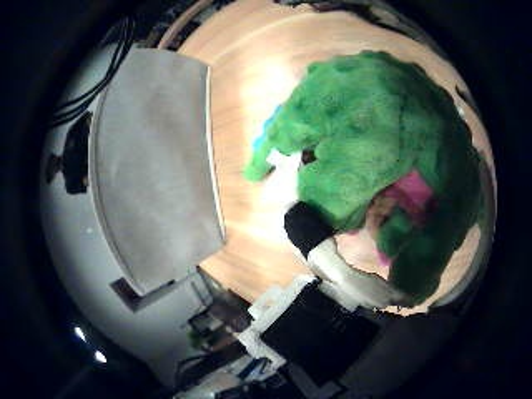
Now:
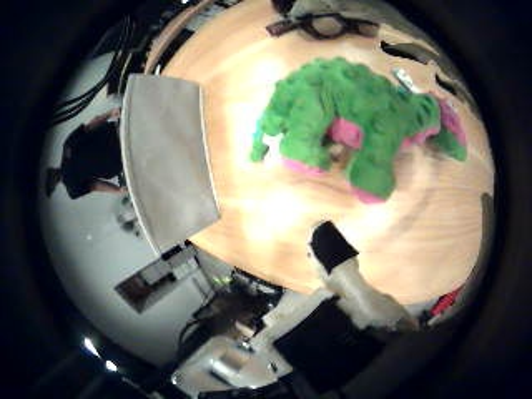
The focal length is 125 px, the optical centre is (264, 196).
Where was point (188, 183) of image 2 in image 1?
[181, 198]
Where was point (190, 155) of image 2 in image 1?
[185, 157]
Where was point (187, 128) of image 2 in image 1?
[184, 119]
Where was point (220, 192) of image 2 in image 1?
[223, 209]
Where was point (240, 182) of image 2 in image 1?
[256, 201]
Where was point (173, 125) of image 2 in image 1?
[165, 113]
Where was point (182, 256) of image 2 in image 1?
hidden
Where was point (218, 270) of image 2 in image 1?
hidden
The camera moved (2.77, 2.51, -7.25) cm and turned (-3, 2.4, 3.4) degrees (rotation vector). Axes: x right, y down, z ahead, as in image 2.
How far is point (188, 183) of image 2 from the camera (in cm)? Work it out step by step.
In image 1: (181, 198)
Lens distortion: too large to triangulate
Depth by eye: about 21.2 cm
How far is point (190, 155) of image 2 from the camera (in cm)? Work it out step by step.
In image 1: (185, 157)
Lens distortion: too large to triangulate
Depth by eye: about 20.9 cm
